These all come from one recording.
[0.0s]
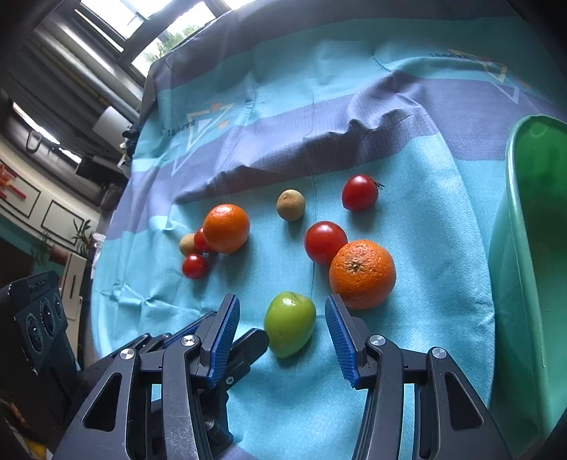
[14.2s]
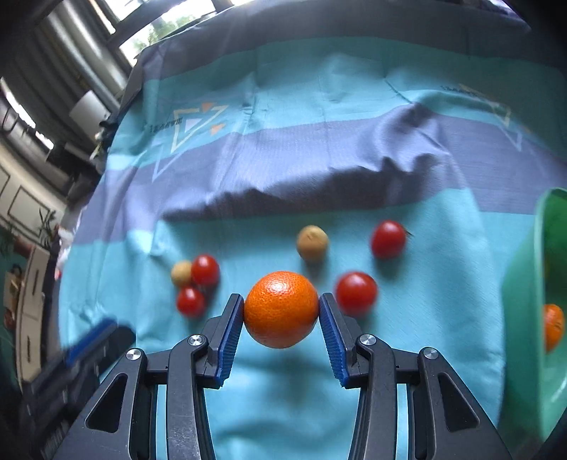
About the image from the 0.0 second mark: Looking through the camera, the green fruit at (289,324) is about 12.8 cm away.
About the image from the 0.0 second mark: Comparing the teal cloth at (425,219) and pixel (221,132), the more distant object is pixel (221,132).
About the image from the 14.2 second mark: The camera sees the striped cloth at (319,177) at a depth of 17.7 cm.
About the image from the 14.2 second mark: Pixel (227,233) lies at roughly 20.2 cm from the camera.
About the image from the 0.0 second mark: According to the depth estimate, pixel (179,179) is 34.2 cm from the camera.
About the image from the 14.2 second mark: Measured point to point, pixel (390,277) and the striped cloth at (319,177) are 10.0 cm apart.
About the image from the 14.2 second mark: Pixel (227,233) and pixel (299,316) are 12.3 cm apart.
